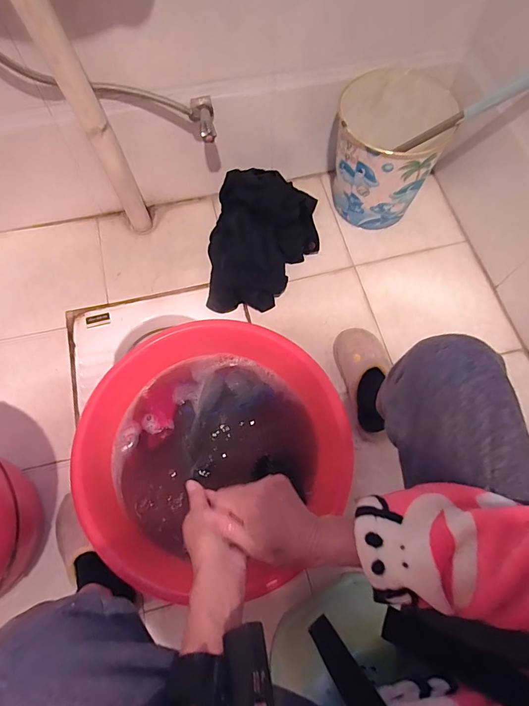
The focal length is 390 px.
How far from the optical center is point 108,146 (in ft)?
2.608

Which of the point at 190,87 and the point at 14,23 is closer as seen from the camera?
the point at 14,23

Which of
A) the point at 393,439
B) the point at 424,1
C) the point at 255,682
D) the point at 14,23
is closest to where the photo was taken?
the point at 255,682

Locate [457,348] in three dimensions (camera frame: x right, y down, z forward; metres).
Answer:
(0.196, -0.005, 0.397)

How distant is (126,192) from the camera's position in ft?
2.961

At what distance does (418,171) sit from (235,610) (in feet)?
2.819

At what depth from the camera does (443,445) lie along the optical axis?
1.280 ft

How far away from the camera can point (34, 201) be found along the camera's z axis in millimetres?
968

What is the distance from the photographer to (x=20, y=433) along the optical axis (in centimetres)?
81.5

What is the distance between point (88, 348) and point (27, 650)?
692 mm

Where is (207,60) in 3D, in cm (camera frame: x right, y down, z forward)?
(-11.3, -58.2, 77.6)

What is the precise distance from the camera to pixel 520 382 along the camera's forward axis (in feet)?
2.905

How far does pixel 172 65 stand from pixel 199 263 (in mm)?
398

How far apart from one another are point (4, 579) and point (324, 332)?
0.745 metres

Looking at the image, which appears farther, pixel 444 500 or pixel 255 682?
pixel 444 500

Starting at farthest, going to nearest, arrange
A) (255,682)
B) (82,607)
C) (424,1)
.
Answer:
(424,1)
(82,607)
(255,682)

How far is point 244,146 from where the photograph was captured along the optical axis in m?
0.955

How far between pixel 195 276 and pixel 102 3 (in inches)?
20.25

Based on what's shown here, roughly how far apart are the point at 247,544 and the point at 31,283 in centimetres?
86.5

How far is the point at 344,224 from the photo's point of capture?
1.033 m

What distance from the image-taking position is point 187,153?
3.262 ft

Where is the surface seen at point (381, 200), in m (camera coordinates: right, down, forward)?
(0.274, -0.358, 0.914)
